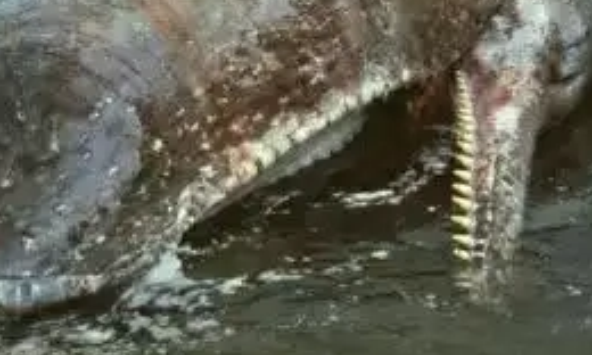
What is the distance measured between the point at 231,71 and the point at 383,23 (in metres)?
0.96

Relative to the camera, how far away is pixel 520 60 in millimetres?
4914

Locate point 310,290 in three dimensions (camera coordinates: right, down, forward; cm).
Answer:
(6, 41, 365)

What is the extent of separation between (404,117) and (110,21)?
163 cm

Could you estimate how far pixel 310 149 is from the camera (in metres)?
4.35

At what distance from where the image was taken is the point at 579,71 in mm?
5312

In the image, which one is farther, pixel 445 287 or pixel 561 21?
pixel 561 21

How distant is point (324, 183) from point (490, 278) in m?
1.13

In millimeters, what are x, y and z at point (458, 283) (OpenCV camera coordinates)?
(594, 381, 3641)

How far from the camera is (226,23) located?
410 centimetres

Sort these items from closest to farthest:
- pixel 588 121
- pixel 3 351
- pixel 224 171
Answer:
1. pixel 3 351
2. pixel 224 171
3. pixel 588 121

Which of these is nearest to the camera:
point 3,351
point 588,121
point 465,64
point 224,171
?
point 3,351

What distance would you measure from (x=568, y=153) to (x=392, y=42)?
1312 millimetres

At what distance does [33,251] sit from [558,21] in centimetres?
317

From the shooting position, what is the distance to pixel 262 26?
4.19 m

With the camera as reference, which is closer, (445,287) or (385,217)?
(445,287)

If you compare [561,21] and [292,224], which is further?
[561,21]

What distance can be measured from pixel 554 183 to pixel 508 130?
0.59m

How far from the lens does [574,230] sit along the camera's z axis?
420 centimetres

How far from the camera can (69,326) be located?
10.9 feet

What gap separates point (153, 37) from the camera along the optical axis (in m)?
3.83

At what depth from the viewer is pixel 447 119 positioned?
4940 millimetres

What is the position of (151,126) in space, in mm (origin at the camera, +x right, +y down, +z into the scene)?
(-533, -192, 3657)
